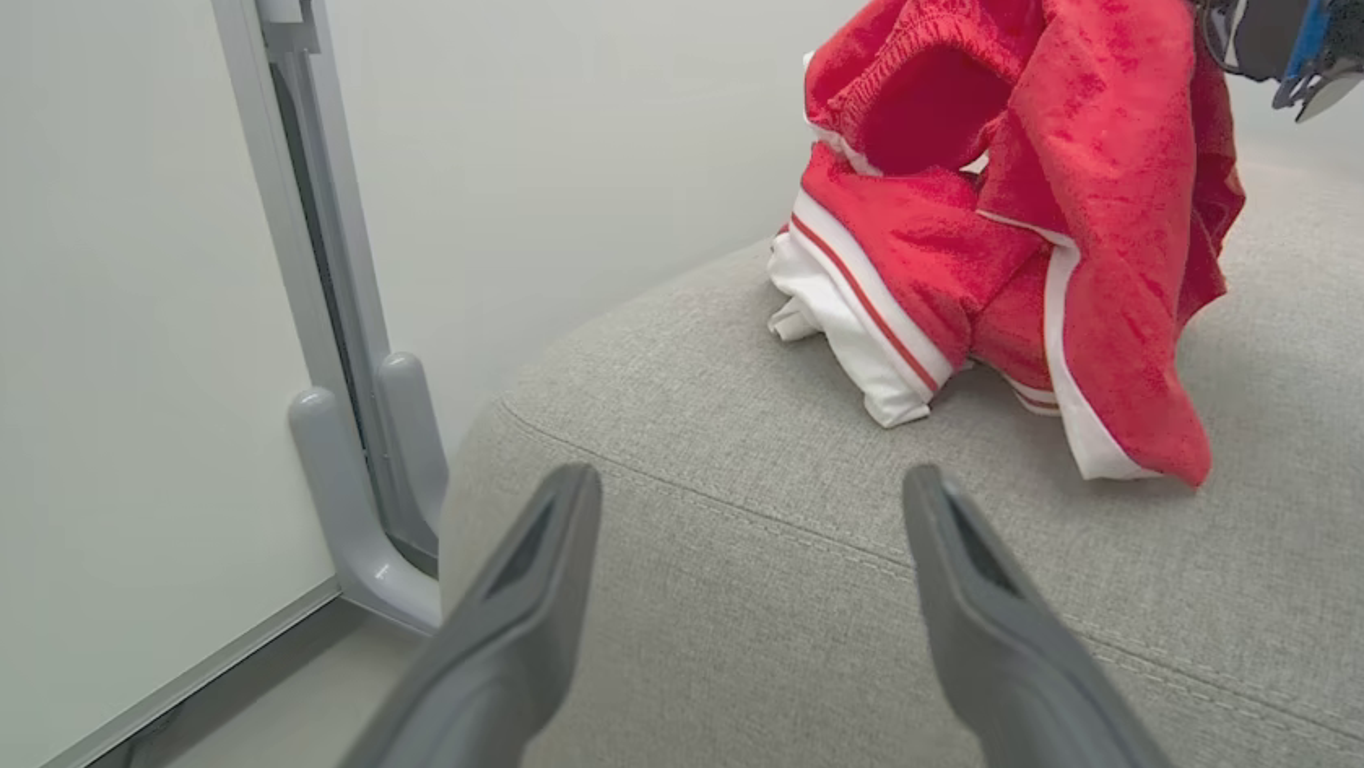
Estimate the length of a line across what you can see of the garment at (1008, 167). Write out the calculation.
True span: about 17.7 cm
Edge pixels: (817, 143), (1242, 198)
Apparent span = sqrt((1242 - 817)^2 + (198 - 143)^2) = 429 px
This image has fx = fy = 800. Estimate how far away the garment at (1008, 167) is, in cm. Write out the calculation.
Depth = focal length * true span / apparent span = 800 * 17.7 / 429 = 33.0 cm
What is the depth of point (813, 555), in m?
0.29
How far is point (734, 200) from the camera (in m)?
1.03
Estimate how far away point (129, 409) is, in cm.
48.6
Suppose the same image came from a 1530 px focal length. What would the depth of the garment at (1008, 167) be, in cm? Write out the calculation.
Depth = focal length * true span / apparent span = 1530 * 17.7 / 429 = 63.1 cm
